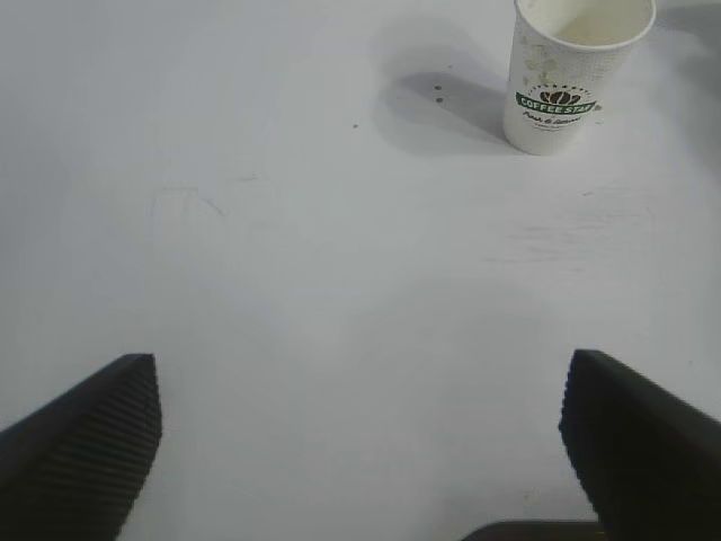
Q: Camera-to-spot at (18,466) range in cm? Just the number.
A: 7.7
Q: Depth to the spot at (256,232), please. Give it in cm. Just the number.
A: 43.4
Q: What's the camera's distance to the spot at (177,291) in cm? Just the number.
A: 41.1
Q: Next, the distance between the spot at (18,466) and the spot at (177,291). Give it in cm. Just the number.
A: 34.5
Q: Find how much deeper the spot at (68,47) is than the spot at (549,427) in this image. Give it in cm. Just the number.
A: 17.1
Q: From where this photo was taken, how far away is the spot at (632,160) in cm? Just the number.
A: 46.5
Q: Please give distance of the spot at (632,160) from the spot at (68,47). Give it in cm. Just the number.
A: 50.1
Q: In three-dimensional space, how far apart are the spot at (641,302) and the spot at (549,427) in cm? Just the number.
A: 11.4
